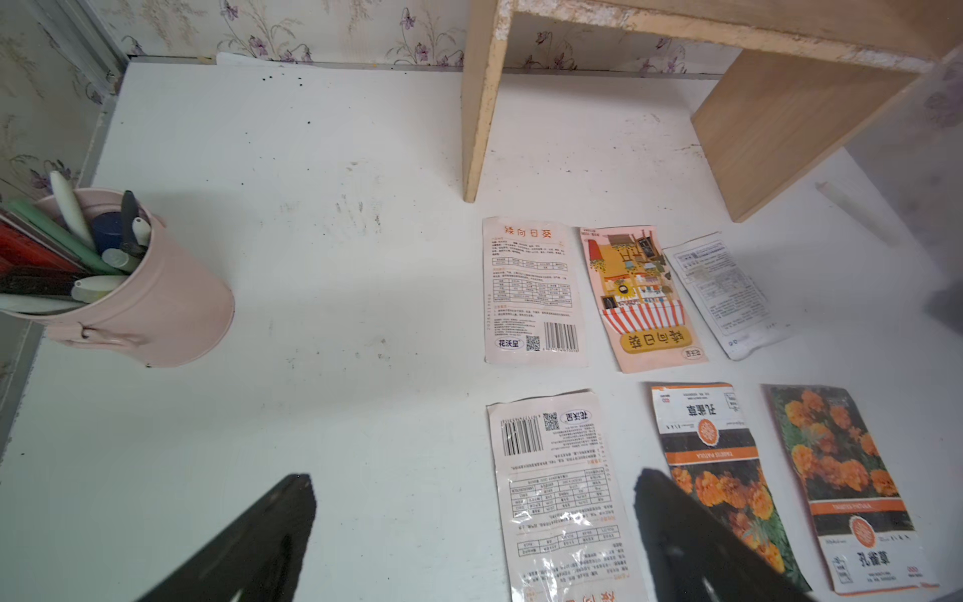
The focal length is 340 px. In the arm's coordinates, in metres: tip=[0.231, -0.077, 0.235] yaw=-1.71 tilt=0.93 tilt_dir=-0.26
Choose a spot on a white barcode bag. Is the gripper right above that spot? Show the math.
White barcode bag: at (556, 495)
Spot straight below the gripper: (436, 478)
Gap right in the image ~ 0.108 m
Gap up in the image ~ -0.013 m
Image right, in the arm's axes = (cos(yaw), sin(yaw)) = (cos(-1.71), sin(-1.71)) = (-0.139, -0.990)
Image up, in the arm's axes = (-sin(yaw), cos(yaw)) = (0.990, -0.139)
Move = gap right * image right + gap up * image up = 0.108 * (-0.139, -0.990) + (-0.013) * (0.990, -0.139) = (-0.028, -0.105) m
Target = tip + move = (0.231, -0.077) + (-0.028, -0.105) = (0.203, -0.182) m
Distance to move = sqrt((-0.028)**2 + (-0.105)**2) = 0.109 m
Lined up (within 0.02 m)? 0.109 >= 0.02, so no
